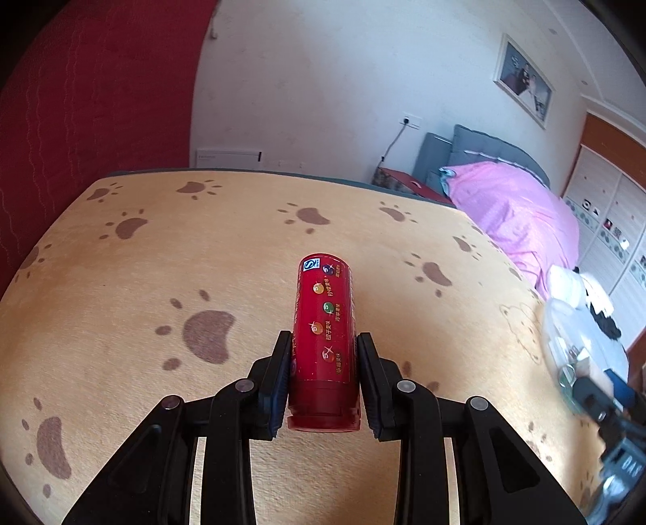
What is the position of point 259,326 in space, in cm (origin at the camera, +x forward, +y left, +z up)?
(17.1, 4.6, -3.7)

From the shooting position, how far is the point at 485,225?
3.770 feet

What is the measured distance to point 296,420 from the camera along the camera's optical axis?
8.6 centimetres

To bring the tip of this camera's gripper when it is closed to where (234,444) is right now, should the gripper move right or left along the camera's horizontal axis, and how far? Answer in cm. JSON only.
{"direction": "left", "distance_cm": 2.3}

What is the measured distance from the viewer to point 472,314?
23.9cm

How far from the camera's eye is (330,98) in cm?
123.9

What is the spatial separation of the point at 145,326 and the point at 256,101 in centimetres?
147.6

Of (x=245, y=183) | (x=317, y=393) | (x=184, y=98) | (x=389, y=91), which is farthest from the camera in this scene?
(x=389, y=91)

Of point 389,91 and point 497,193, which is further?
point 389,91

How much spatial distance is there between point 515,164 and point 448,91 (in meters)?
0.891

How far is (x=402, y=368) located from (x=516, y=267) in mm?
395

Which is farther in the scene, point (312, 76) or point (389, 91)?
point (389, 91)

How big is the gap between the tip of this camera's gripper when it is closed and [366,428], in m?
0.067

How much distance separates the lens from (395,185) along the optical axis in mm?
1396

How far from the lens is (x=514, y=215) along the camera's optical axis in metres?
0.975

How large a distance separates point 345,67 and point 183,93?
93.7 cm

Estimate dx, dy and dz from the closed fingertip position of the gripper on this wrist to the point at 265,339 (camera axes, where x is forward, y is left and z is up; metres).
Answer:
(0.035, 0.040, -0.010)

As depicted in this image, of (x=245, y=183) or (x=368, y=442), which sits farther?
(x=245, y=183)

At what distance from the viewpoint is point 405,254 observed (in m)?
0.293

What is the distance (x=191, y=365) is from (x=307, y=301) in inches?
3.55

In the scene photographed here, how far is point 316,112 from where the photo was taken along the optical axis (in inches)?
50.75

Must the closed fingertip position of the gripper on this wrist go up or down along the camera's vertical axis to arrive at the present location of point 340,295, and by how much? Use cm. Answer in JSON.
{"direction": "up", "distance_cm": 2.4}

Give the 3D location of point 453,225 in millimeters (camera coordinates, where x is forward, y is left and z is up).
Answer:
(423, -248, 92)

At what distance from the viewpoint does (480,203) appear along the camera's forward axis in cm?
119.3

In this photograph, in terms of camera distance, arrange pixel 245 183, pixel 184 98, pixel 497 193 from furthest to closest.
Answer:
pixel 497 193 → pixel 184 98 → pixel 245 183

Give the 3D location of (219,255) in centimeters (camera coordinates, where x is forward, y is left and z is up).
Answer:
(21.5, 9.5, 1.7)

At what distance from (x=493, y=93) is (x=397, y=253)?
224.7 centimetres
